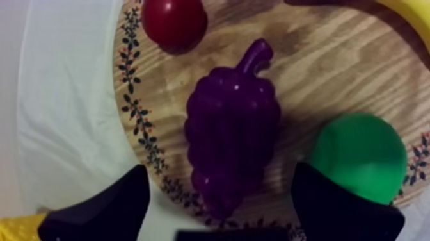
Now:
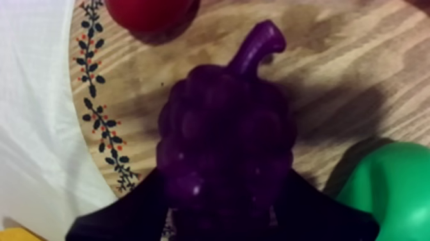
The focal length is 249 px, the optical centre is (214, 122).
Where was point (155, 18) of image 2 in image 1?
[176, 35]
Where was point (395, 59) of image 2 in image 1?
[351, 55]
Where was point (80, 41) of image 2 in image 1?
[121, 53]
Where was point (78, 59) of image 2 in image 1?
[120, 66]
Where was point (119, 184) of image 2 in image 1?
[148, 160]
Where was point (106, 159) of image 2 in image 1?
[139, 140]
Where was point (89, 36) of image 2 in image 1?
[128, 49]
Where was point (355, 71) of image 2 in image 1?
[318, 66]
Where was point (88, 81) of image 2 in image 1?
[128, 82]
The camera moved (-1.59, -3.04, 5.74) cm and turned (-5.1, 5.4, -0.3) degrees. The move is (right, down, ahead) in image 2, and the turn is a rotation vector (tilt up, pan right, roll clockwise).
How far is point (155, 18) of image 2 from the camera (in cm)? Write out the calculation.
In image 1: (176, 35)
Lens distortion: too large to triangulate
Depth ~ 11.1 cm
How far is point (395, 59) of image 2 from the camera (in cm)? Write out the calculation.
In image 1: (351, 55)
Lens distortion: too large to triangulate
Depth ~ 11.6 cm
